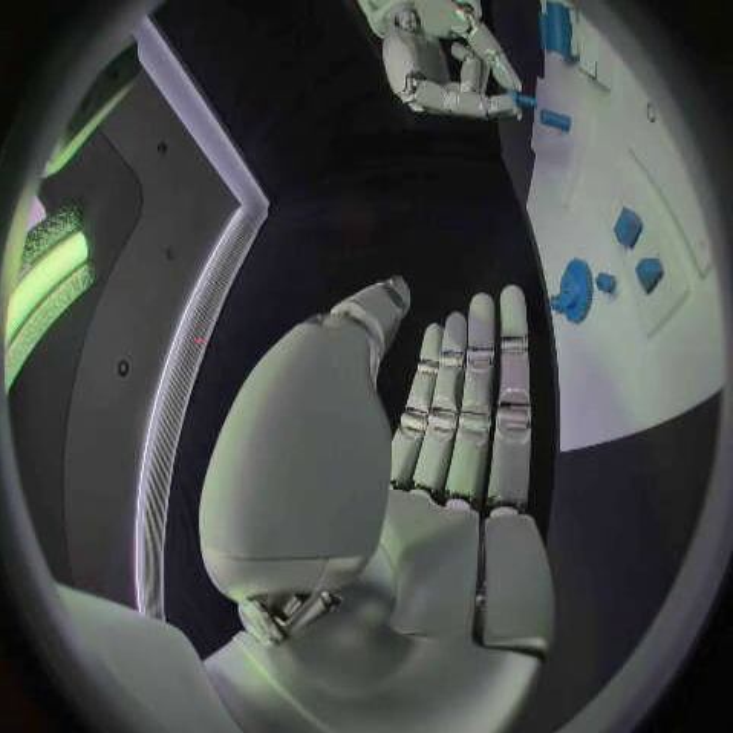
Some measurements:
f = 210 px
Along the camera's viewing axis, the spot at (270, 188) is 151 cm out.
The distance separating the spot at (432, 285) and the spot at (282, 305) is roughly 74 cm.
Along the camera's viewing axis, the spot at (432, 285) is 70 cm out.
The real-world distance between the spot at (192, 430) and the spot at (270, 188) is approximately 172 cm.
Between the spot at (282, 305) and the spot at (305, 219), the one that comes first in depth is the spot at (282, 305).
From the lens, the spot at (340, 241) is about 97 cm away.
